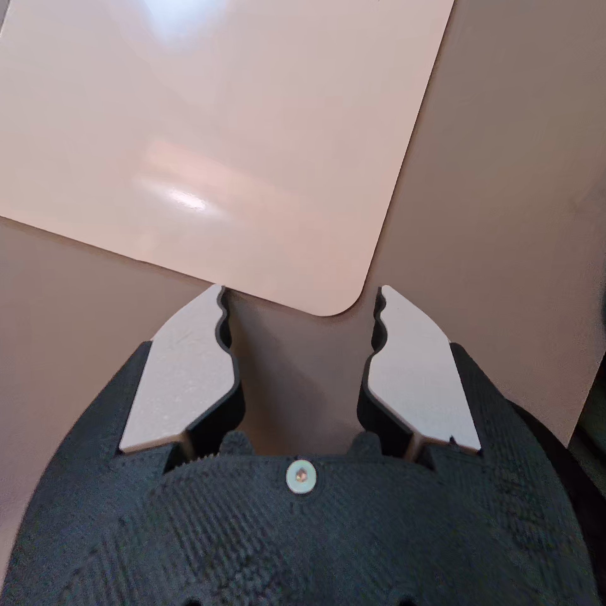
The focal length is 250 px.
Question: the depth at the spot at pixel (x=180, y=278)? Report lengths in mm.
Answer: 143

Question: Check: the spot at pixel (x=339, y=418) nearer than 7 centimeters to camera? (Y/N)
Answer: N

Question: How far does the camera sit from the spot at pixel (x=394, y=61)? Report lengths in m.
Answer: 0.142

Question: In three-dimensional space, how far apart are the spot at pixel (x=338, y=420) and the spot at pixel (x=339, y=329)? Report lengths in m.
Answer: 0.051

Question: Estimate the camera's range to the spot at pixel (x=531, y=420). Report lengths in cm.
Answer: 13.7

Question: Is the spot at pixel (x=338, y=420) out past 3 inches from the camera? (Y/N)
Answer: Y

